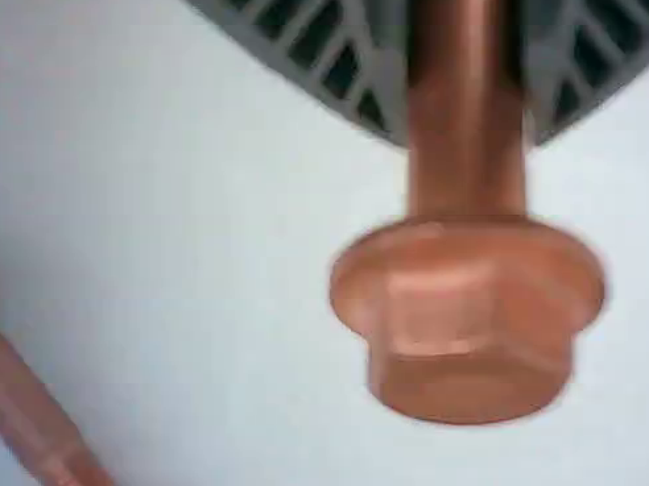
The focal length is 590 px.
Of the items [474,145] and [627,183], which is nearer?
[474,145]

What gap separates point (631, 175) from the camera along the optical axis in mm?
222

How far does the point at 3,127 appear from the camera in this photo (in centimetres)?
21.6

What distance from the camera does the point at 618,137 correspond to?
0.22 m

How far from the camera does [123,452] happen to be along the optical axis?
0.24 metres

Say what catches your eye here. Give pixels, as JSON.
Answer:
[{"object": "held bolt", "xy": [467, 323]}]

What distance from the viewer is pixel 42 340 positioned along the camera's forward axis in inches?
9.06

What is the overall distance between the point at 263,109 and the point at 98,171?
0.214ft

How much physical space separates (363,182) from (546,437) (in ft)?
0.42

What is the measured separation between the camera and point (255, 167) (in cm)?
21.9

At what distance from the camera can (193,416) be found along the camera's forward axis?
0.24m

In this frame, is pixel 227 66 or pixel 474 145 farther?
pixel 227 66

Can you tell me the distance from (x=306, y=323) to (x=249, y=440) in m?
0.06

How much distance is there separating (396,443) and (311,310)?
6.6cm

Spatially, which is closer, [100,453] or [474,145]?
[474,145]

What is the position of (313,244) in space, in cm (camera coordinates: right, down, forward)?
(-0.4, 0.1, 22.5)

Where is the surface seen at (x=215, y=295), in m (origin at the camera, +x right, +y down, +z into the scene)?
(-0.042, 0.020, 0.228)

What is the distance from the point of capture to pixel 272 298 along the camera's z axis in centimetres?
22.8
